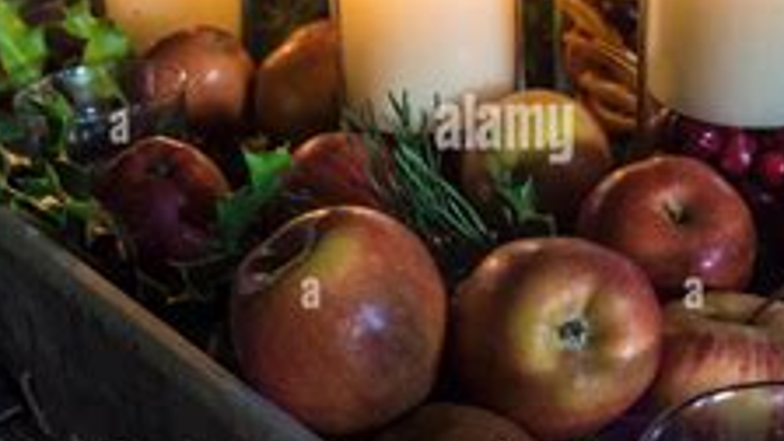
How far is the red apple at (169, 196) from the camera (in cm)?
73.2
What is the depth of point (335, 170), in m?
0.727
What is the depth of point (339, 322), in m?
0.589
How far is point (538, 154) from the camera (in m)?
0.742
